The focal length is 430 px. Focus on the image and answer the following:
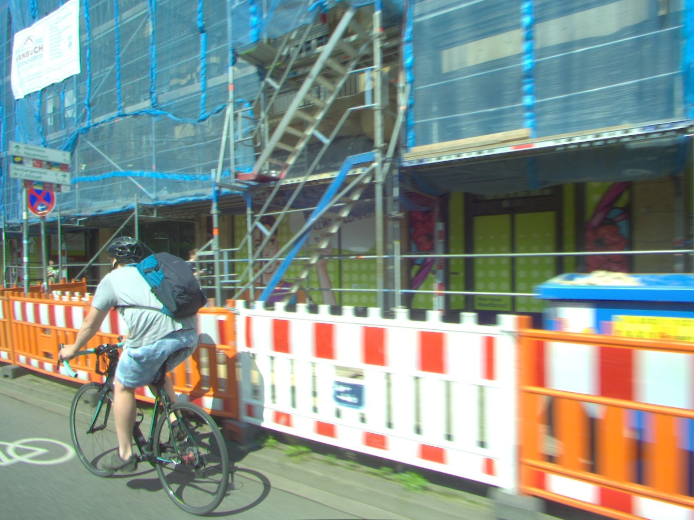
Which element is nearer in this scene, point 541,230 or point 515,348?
point 515,348

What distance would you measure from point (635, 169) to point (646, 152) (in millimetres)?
186

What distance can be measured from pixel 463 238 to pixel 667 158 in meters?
3.79

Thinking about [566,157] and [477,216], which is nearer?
[566,157]

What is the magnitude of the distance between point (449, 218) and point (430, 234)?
452 mm

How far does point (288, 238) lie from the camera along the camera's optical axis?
9.81 meters

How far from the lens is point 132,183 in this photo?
922 centimetres

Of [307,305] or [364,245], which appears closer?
[364,245]

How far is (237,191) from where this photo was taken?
263 inches

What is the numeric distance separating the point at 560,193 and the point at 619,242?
1.28 m

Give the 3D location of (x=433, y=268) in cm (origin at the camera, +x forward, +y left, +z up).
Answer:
(786, -159, -16)

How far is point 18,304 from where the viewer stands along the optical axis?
5.65 metres

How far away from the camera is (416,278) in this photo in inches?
321

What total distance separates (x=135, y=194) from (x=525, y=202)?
788 centimetres

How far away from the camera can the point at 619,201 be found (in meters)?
6.44

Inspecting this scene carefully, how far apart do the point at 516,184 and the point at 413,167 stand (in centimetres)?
133

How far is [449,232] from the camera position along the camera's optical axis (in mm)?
7792

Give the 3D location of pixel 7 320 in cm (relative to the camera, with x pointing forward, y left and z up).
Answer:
(589, 473, -81)

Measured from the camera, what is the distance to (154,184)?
8.81 m

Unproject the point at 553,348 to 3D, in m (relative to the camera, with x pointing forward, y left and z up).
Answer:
(6.72, -3.27, -1.34)

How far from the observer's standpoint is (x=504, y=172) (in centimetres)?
532

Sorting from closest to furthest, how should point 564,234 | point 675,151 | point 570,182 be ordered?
point 675,151, point 570,182, point 564,234

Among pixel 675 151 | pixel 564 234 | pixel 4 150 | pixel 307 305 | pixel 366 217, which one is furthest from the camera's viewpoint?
pixel 4 150
